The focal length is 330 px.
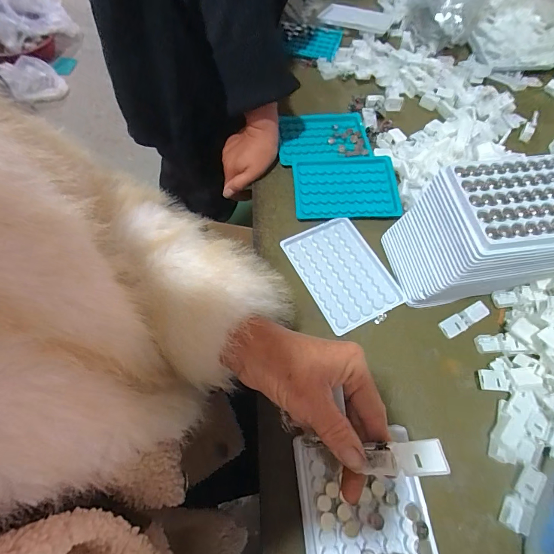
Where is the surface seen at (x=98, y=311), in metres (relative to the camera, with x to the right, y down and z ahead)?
(-0.099, 0.019, 0.182)

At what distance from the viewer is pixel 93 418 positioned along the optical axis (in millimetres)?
168

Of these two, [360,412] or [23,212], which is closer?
[23,212]

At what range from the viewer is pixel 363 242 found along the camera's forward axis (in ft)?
1.332

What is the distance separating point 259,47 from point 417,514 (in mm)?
499

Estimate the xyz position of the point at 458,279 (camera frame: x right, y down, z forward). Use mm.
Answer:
(164, 3, 304)

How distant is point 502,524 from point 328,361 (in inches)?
8.86

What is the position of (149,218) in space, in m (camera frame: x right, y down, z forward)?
(-0.107, -0.049, 0.275)

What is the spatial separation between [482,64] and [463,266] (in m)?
0.496

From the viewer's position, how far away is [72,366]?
0.536ft

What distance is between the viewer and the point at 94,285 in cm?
17.9

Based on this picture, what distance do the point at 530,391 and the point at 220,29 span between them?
19.86 inches

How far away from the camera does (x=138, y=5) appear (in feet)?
1.269

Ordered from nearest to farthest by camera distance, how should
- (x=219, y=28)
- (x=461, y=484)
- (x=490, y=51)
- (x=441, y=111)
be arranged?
(x=461, y=484), (x=219, y=28), (x=441, y=111), (x=490, y=51)

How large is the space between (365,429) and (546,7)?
31.74 inches

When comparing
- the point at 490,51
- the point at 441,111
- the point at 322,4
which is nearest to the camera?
the point at 441,111

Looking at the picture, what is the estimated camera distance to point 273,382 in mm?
221

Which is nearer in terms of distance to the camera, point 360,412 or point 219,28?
point 360,412

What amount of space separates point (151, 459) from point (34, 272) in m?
0.144

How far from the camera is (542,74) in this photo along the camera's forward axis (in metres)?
0.592

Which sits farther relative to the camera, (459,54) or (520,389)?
(459,54)

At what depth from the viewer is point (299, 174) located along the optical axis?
446mm

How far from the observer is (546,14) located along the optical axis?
605 mm
